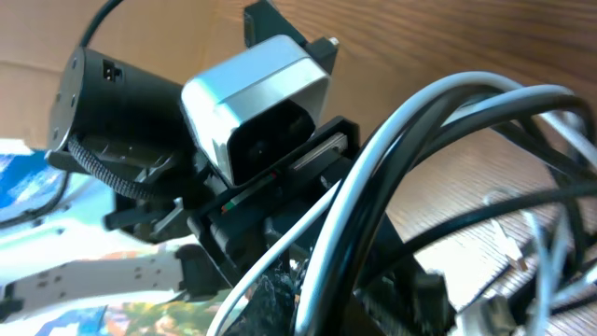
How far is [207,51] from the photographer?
0.859m

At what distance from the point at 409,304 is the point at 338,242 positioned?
72 mm

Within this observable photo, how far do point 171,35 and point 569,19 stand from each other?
854 millimetres

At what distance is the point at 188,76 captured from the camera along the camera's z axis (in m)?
0.906

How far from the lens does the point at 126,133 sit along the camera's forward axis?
0.152 metres

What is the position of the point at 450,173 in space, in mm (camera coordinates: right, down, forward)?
(158, 7, 309)

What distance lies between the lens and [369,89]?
397 millimetres

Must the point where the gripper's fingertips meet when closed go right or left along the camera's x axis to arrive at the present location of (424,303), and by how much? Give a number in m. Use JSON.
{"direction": "right", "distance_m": 0.050}

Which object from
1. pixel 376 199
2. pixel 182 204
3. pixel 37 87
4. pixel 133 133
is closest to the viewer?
pixel 376 199

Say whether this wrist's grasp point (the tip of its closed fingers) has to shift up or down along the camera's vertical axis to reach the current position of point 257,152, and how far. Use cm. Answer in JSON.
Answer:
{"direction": "up", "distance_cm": 4.0}

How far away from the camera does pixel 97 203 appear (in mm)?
224

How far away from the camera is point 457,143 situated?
30.4 cm

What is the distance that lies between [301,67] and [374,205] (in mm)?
52

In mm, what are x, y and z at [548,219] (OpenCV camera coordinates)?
(204, 43, 243)

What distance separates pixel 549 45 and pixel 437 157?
0.430 feet

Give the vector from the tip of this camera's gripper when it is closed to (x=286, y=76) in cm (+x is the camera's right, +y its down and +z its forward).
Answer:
(-0.3, -6.4, 0.2)

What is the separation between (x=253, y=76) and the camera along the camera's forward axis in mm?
94

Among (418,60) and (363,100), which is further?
(363,100)

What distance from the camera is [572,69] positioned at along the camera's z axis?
9.40 inches

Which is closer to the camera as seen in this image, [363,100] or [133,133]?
[133,133]

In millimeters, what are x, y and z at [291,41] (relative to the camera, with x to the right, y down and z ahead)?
(-1, -43, 103)

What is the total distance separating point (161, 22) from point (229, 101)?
879 mm

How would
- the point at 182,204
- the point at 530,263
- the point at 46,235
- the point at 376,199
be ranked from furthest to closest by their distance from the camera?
the point at 530,263 > the point at 46,235 > the point at 182,204 > the point at 376,199

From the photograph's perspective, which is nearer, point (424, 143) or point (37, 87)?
point (424, 143)

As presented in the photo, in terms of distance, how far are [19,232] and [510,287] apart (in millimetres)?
398

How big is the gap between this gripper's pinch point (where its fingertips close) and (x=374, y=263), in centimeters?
4.2

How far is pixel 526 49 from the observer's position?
26.3 cm
